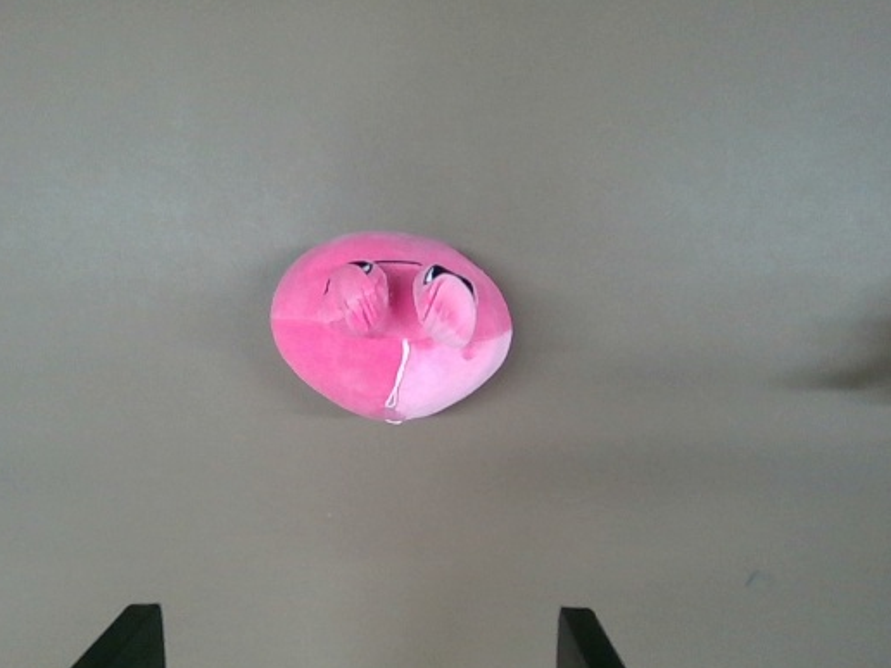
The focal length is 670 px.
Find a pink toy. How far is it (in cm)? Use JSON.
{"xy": [391, 325], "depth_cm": 47.8}
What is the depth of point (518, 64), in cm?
57.0
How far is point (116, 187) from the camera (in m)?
0.593
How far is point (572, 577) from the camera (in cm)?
64.7
